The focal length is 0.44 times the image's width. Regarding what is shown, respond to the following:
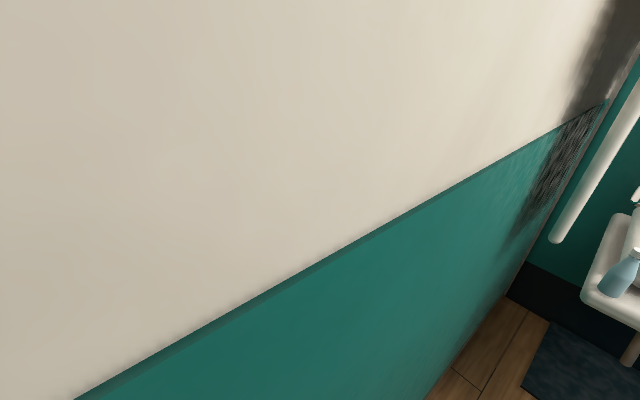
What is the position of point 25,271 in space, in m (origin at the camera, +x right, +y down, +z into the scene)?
(-0.099, 0.024, 0.098)

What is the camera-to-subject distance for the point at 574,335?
1484mm

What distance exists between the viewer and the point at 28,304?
0.102 metres

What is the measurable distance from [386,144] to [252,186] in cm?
11.3

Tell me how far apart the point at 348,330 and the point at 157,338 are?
0.654 ft

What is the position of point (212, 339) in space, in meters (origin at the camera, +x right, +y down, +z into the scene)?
(-0.061, 0.079, 0.165)

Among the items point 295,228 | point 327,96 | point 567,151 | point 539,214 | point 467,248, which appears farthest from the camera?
point 539,214

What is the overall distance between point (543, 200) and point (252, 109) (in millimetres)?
1257

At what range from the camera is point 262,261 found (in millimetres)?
176

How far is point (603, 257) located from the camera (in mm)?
830

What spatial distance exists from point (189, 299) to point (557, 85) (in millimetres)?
638

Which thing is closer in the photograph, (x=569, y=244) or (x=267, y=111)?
(x=267, y=111)

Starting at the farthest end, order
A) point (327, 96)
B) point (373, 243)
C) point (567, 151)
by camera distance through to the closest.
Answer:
1. point (567, 151)
2. point (373, 243)
3. point (327, 96)

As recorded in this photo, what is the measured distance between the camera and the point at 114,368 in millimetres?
137

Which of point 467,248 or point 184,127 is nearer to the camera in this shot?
point 184,127

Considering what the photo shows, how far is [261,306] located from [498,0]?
11.80 inches

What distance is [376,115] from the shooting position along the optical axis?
0.192 metres

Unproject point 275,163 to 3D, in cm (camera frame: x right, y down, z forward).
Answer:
(-2.3, -1.9, 15.1)

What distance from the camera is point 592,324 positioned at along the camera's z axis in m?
1.423

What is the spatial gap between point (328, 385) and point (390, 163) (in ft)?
0.860

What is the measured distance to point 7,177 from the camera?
8.5cm

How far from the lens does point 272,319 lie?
0.646 feet

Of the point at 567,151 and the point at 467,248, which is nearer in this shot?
the point at 467,248
